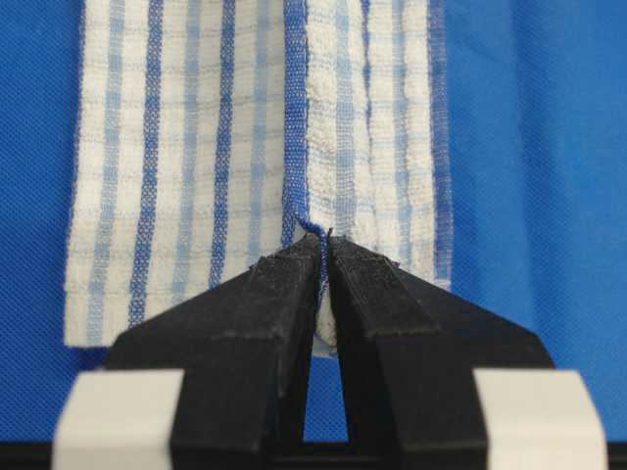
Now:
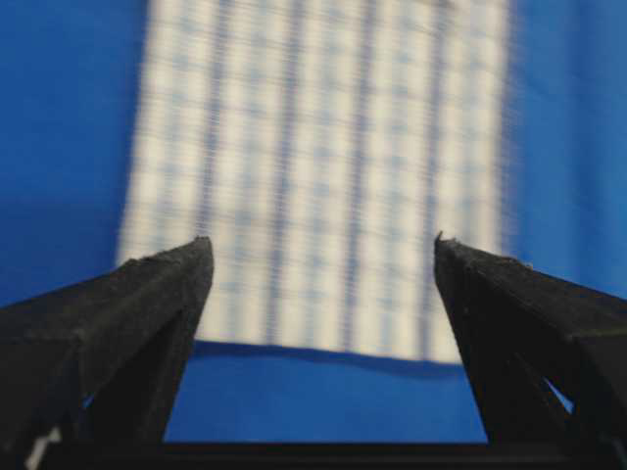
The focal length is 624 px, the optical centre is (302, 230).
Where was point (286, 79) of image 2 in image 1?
[224, 65]
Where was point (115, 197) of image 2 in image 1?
[59, 205]
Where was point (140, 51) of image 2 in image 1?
[73, 56]
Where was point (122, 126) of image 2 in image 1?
[61, 134]
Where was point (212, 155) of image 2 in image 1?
[153, 153]
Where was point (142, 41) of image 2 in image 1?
[74, 46]
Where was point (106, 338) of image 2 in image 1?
on the gripper
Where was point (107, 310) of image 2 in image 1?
on the gripper
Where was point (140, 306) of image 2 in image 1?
on the gripper
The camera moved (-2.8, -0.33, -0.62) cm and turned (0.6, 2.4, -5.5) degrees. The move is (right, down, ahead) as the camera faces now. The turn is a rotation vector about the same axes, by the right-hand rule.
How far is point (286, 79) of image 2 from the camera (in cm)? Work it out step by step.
In image 1: (224, 65)
Lens distortion: small
Without the rotation = (224, 65) rotated by (-0.6, -2.4, 5.5) degrees = (214, 63)
Shift in x = 214 - 286 = -72 px
Pixels from centre = 214 - 302 = -88 px
Depth = (focal length * move right - pixels from centre * move ahead) / shift = (624 * (-2.8) - (-88) * (-0.62)) / (-72) = (-1747.2 - 54.56) / (-72) = -1801.76 / (-72) = 25.0 cm
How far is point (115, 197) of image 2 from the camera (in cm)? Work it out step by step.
In image 1: (59, 205)
Lens distortion: small
Without the rotation = (59, 205) rotated by (-0.6, -2.4, 5.5) degrees = (32, 186)
Shift in x = 32 - 115 = -83 px
Pixels from centre = 32 - 302 = -270 px
Depth = (focal length * move right - pixels from centre * move ahead) / shift = (624 * (-2.8) - (-270) * (-0.62)) / (-83) = (-1747.2 - 167.4) / (-83) = -1914.6 / (-83) = 23.1 cm
